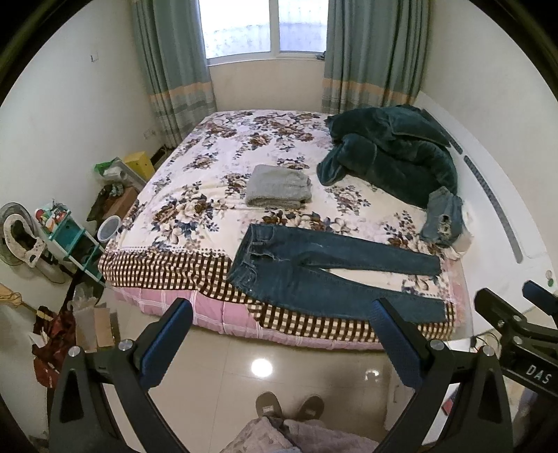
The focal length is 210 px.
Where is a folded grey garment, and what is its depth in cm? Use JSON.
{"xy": [278, 186], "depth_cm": 96.2}
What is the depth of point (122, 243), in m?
0.90
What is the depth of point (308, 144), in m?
1.34
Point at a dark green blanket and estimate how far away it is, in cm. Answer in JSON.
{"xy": [390, 156], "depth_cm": 99.4}
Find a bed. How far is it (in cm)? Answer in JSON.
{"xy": [194, 195], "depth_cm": 106.8}
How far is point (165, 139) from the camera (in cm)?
219.5
